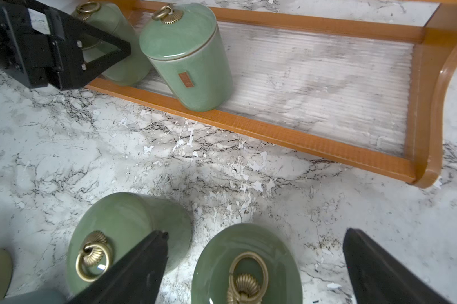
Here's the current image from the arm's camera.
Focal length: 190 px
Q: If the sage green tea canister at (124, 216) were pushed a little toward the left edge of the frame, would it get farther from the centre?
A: yes
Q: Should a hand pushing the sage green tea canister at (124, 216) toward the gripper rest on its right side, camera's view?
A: no
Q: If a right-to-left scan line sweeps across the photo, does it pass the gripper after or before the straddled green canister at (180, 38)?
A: before
